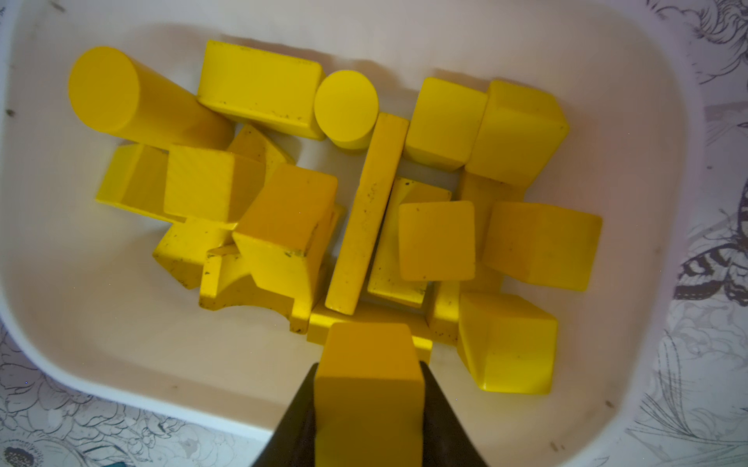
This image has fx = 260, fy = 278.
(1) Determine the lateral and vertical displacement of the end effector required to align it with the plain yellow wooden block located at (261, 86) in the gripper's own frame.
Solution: Left 2.0 inches, up 3.5 inches
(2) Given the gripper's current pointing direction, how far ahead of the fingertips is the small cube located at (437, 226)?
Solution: Approx. 1.3 inches
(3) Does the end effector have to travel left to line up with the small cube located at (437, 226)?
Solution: No
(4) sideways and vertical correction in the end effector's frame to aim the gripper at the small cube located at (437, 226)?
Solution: Right 1.1 inches, up 1.6 inches
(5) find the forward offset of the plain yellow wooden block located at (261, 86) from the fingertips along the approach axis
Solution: Approx. 3.0 inches
